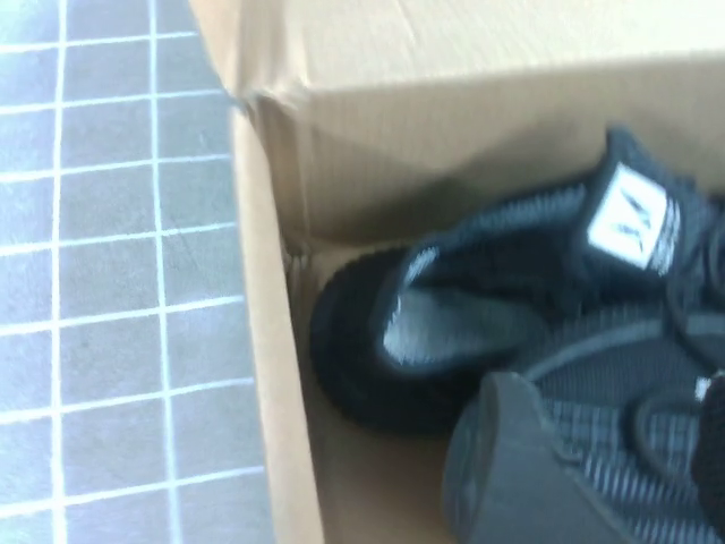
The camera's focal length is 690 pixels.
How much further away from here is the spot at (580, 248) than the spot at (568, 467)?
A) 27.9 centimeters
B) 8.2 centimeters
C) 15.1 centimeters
C) 15.1 centimeters
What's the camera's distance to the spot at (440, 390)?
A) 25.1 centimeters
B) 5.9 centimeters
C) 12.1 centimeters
A) 25.1 centimeters
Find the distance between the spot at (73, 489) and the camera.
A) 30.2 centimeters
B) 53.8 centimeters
A) 30.2 centimeters
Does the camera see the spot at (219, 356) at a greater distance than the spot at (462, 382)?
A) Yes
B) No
A) Yes
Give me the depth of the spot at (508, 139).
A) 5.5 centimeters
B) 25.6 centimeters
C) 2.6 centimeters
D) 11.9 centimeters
B) 25.6 centimeters
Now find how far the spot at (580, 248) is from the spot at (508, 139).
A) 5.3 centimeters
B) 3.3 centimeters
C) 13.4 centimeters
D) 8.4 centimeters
A) 5.3 centimeters
